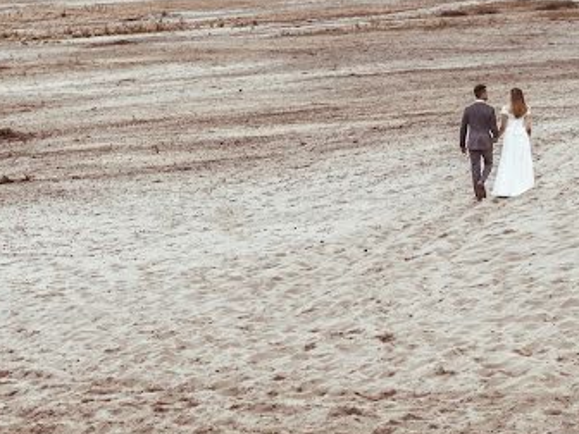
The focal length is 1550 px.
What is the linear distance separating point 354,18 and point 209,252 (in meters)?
26.1

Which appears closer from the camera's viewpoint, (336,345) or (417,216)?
(336,345)

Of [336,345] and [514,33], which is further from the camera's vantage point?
[514,33]

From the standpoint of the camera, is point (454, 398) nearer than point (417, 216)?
Yes

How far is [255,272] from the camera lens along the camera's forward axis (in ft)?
66.1

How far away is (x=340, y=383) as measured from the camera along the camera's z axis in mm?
15445

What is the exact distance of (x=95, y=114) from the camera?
1301 inches

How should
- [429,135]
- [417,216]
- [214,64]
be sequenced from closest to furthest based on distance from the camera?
[417,216] < [429,135] < [214,64]

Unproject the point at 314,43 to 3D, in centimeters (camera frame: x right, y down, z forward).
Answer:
(67, -464, 4140)

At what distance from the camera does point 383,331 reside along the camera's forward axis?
1685cm

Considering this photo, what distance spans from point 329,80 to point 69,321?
1819 cm

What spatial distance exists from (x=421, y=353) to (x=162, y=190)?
10892 mm

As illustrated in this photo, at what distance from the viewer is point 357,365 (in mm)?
15863

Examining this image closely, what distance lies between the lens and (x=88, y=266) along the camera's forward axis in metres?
21.5

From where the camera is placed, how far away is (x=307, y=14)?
47.6 meters

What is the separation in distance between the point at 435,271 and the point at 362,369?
348 centimetres

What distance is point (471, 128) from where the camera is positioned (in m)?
22.0

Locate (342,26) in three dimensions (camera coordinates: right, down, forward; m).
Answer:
(1.51, -5.49, 44.49)

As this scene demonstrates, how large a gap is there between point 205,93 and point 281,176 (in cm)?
872

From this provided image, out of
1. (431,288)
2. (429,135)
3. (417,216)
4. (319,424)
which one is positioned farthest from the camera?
(429,135)

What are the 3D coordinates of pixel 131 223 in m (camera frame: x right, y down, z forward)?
(-2.40, 0.08, 23.94)

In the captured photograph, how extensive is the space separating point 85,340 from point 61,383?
4.98 ft

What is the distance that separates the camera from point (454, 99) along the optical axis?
109ft
